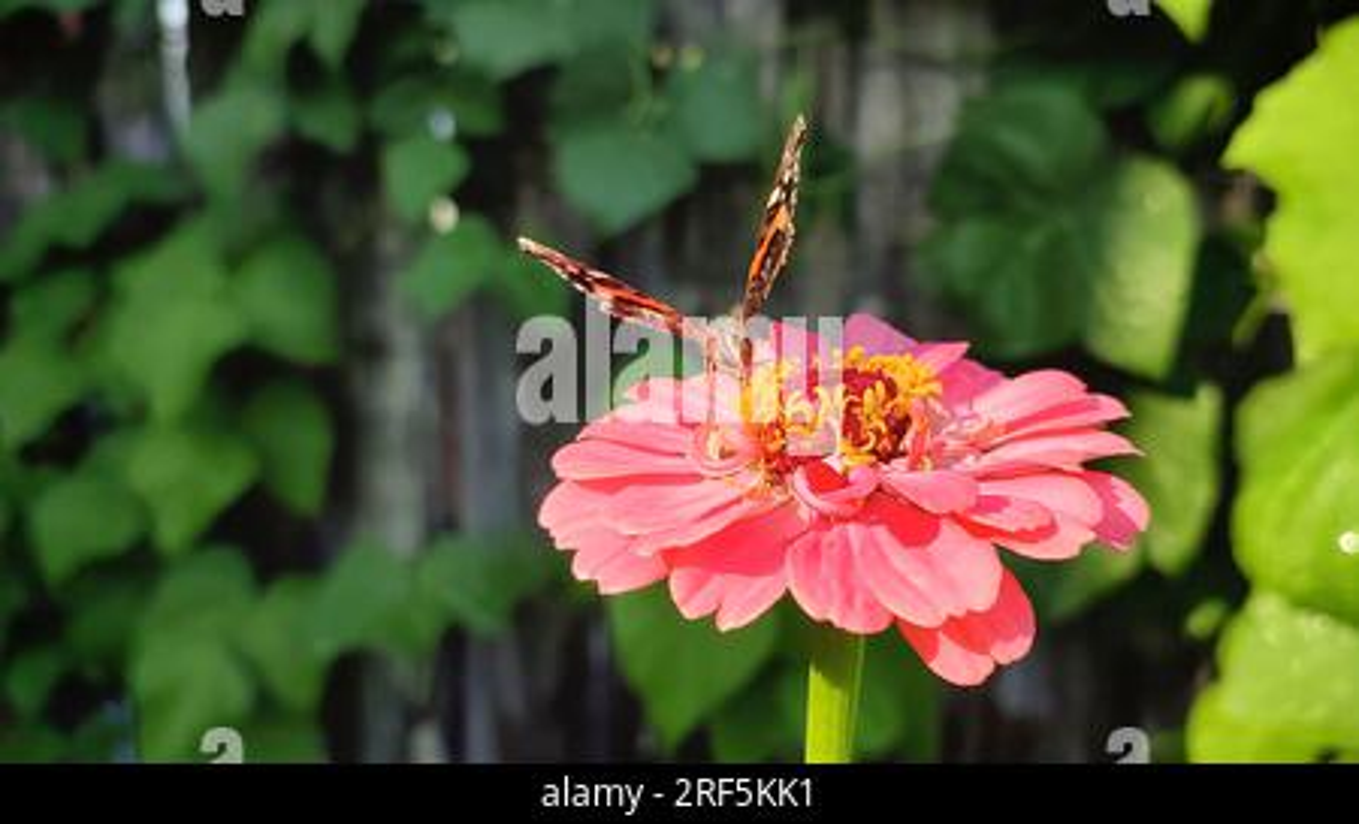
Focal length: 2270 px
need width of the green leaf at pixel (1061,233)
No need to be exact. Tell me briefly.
Roughly 6 centimeters.

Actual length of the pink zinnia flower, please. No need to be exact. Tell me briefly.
I'd say 8 centimeters.

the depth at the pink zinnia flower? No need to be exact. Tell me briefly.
I'd say 30 centimeters.

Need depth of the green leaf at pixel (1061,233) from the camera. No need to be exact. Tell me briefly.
About 59 centimeters from the camera.

